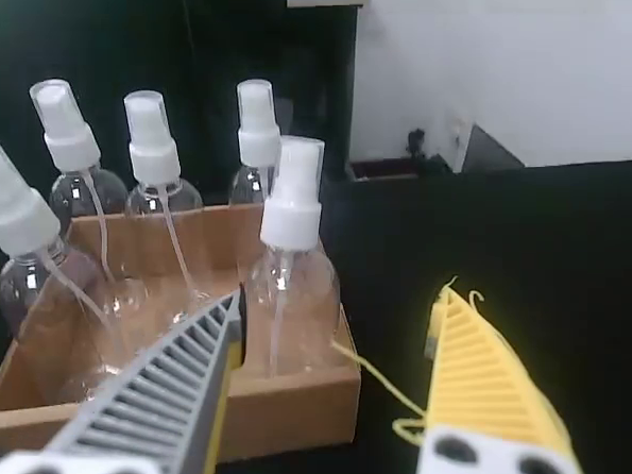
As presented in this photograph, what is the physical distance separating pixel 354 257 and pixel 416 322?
0.079 m

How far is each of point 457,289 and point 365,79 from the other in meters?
1.451

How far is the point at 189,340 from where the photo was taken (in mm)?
107

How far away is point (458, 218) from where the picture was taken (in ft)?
1.387

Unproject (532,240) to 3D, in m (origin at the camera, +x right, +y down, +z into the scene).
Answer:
(0.174, 0.003, 0.396)

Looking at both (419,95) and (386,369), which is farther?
(419,95)

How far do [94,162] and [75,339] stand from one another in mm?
89

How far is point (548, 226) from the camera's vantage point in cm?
41.2

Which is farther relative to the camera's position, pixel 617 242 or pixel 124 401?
pixel 617 242

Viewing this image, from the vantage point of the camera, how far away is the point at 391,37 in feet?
5.297

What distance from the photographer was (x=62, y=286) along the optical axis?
0.201 meters

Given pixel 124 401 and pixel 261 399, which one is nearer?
pixel 124 401

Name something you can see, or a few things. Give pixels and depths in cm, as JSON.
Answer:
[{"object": "box", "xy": [283, 405], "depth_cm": 21.6}]

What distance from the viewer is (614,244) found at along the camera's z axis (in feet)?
1.279

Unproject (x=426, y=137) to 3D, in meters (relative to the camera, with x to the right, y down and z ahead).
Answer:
(0.407, -0.366, 1.790)

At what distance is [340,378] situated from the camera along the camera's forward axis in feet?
0.699

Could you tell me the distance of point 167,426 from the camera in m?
0.085

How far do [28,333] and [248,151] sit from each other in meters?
0.130
